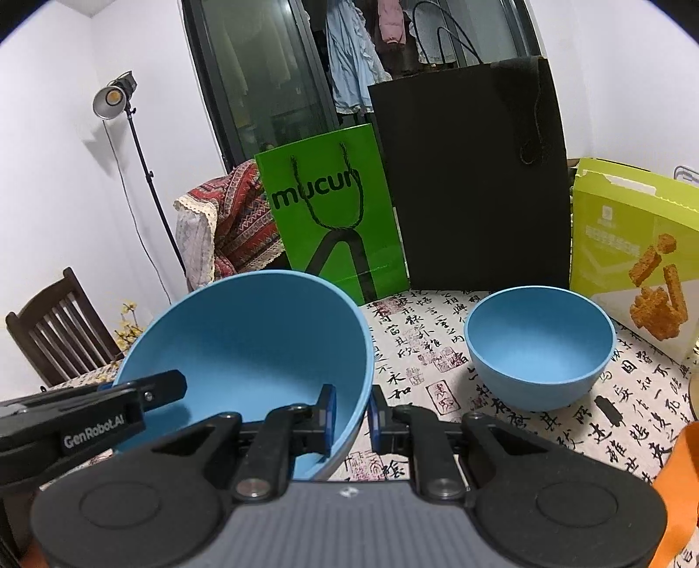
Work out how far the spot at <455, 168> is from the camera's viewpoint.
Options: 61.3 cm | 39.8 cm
39.8 cm
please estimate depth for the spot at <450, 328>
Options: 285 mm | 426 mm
426 mm
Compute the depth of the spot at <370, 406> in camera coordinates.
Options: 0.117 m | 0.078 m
0.117 m
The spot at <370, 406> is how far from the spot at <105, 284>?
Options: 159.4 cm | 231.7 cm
159.4 cm
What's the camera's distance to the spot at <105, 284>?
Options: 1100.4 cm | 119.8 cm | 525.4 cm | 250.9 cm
119.8 cm
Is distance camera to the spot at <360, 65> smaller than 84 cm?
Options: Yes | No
No
